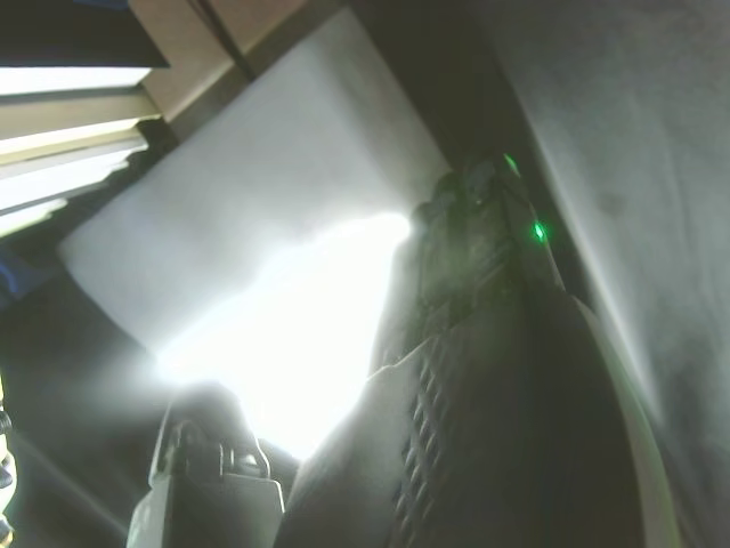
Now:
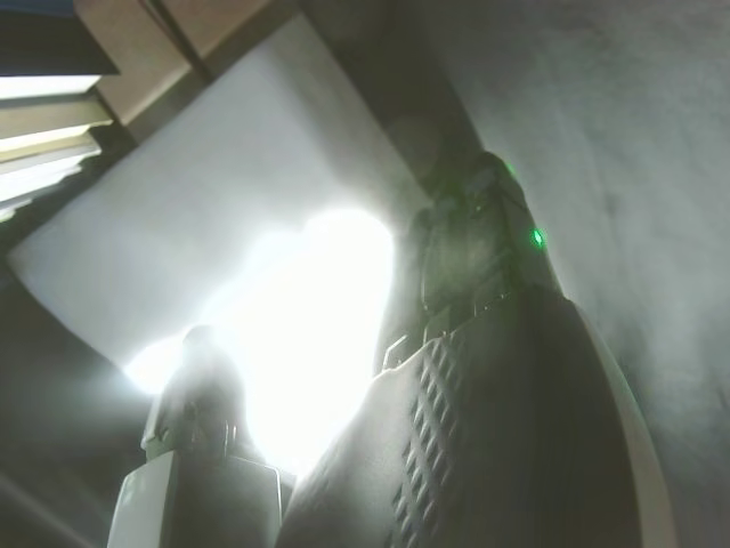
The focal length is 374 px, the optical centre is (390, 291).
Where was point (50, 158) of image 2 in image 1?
[99, 151]
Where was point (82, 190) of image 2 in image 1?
[128, 185]
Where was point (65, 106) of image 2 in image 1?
[116, 100]
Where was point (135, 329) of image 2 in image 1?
[173, 321]
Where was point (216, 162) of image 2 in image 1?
[257, 158]
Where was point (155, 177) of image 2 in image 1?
[198, 173]
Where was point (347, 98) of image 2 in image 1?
[390, 94]
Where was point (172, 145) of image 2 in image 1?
[216, 141]
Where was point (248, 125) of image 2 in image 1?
[290, 121]
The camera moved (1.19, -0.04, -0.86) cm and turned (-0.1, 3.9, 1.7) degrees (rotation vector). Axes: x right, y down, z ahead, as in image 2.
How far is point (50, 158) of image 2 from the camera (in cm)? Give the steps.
In image 1: (99, 151)
Lens distortion: small
Corrected for the turn = (99, 151) rotated by (0.1, -3.9, -1.7) degrees = (51, 152)
Disparity in y = 152 - 158 = -6 px, too small to triangulate
Estimated depth ≈ 25.8 cm
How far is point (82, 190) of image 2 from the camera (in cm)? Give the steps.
In image 1: (128, 185)
Lens distortion: small
Corrected for the turn = (128, 185) rotated by (0.1, -3.9, -1.7) degrees = (85, 187)
Disparity in x = 85 - 82 = 3 px, too small to triangulate
Estimated depth ≈ 41.6 cm
